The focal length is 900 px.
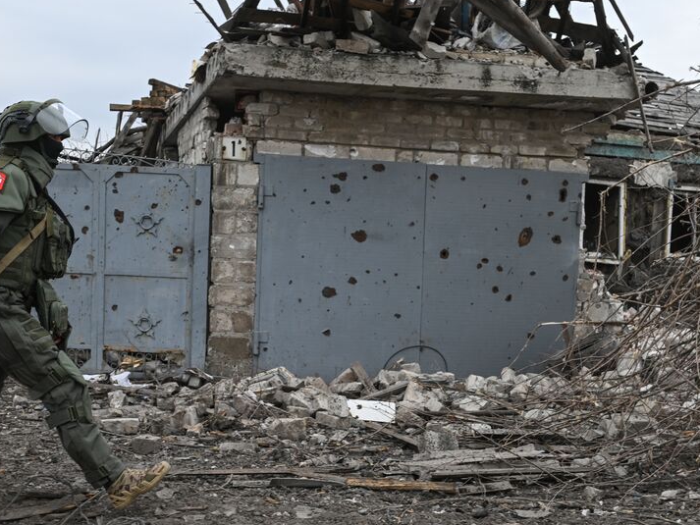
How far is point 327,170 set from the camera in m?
9.06

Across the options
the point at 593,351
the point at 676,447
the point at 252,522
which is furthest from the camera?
the point at 593,351

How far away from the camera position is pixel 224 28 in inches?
338

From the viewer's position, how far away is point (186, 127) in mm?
10822

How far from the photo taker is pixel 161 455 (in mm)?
5918

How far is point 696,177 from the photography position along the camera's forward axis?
12.2 m

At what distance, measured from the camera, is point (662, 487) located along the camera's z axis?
17.2ft

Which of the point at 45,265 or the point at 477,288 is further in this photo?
the point at 477,288

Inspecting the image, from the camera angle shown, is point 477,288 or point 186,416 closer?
point 186,416

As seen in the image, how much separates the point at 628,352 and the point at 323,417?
2584mm

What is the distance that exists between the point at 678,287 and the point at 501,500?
4.96 ft

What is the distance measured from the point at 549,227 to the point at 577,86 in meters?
1.45

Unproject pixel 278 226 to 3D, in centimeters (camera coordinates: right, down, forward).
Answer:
(-71, -36, 901)

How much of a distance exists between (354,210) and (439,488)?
4.36 metres

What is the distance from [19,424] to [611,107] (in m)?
6.44

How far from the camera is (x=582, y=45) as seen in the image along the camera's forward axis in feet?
30.8

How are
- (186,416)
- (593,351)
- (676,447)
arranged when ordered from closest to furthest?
(676,447) < (186,416) < (593,351)

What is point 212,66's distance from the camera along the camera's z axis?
8.62 meters

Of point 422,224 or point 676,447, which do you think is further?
point 422,224

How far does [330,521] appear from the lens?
453cm

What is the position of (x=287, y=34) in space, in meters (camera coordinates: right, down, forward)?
(-0.59, -2.14, 8.66)

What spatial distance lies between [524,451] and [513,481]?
51 centimetres

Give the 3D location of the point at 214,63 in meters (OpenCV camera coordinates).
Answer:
(-1.26, -1.84, 8.52)
